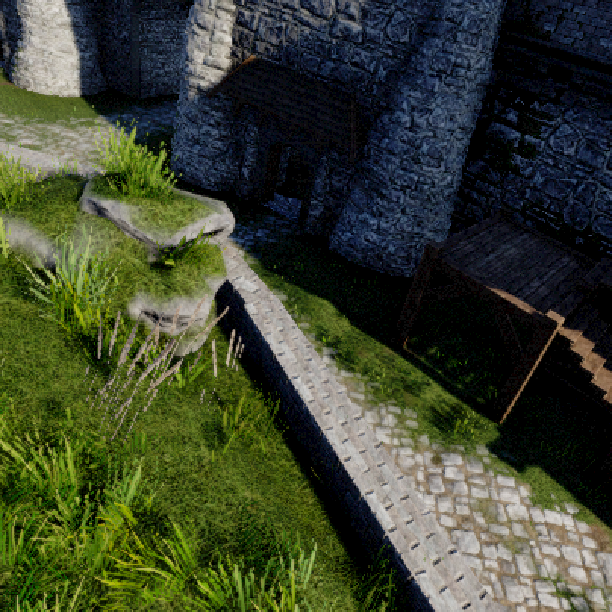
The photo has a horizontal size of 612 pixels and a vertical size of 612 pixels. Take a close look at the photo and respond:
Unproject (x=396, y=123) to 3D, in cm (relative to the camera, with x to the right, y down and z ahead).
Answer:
(264, -535, 1349)

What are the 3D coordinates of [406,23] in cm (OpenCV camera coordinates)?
(281, -788, 1254)

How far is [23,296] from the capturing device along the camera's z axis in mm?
5737

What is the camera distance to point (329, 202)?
55.3 ft

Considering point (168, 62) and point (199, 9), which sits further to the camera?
point (168, 62)

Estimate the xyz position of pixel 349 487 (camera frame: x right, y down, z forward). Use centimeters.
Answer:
(43, 171, 490)

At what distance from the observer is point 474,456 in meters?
10.7

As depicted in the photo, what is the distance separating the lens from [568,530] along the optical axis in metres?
9.72

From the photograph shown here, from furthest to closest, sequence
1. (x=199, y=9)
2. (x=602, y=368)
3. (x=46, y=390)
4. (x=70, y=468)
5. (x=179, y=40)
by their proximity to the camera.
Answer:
(x=179, y=40)
(x=199, y=9)
(x=602, y=368)
(x=46, y=390)
(x=70, y=468)

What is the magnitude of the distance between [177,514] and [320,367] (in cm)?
221

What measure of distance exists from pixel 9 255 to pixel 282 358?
3.64 meters

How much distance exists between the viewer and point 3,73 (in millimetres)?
24837

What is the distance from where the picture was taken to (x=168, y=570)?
3987 mm

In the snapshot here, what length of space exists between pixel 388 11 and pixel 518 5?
3509mm

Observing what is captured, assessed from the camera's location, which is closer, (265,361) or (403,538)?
(403,538)

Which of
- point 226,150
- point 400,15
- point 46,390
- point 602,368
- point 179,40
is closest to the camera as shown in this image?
point 46,390

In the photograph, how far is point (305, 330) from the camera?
13374 millimetres

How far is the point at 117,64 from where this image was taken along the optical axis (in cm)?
2500

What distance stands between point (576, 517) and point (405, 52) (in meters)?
12.1

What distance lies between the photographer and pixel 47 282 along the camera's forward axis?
19.5 feet

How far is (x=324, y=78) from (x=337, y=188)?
364 cm

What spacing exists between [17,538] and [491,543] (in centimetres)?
821

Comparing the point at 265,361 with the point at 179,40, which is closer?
the point at 265,361
